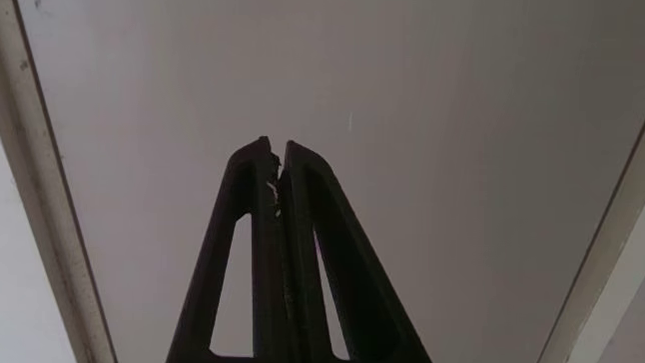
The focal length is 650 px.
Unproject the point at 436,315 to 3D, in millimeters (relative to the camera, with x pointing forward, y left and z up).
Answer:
(725, -119, -144)

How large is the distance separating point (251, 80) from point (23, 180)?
22.1cm

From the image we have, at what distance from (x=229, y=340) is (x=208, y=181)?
9.18 inches

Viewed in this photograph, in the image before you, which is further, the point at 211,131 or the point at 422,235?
the point at 422,235

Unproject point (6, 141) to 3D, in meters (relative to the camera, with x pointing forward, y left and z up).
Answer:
(0.504, 0.262, 0.034)

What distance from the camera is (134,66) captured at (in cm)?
49.8

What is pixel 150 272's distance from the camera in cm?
65.2

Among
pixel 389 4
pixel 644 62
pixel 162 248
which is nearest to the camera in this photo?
pixel 389 4

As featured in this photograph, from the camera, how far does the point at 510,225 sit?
64.3cm

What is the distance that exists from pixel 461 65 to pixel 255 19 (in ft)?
0.540

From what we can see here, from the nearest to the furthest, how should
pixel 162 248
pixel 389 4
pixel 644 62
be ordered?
pixel 389 4 < pixel 644 62 < pixel 162 248

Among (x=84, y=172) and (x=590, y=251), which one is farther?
(x=590, y=251)

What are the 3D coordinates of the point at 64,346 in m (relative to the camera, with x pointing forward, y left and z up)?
(0.676, 0.284, -0.181)

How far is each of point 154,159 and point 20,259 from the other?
6.79 inches

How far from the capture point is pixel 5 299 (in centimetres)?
62.2

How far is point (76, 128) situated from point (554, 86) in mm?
391

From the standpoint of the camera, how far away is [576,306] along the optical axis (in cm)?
72.5

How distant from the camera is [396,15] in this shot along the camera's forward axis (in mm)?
493

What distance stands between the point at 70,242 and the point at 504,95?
42.0 centimetres

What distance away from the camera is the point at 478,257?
0.669 m

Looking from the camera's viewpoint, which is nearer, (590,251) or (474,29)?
(474,29)

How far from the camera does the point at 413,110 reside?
0.549 metres

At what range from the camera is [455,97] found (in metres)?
0.544
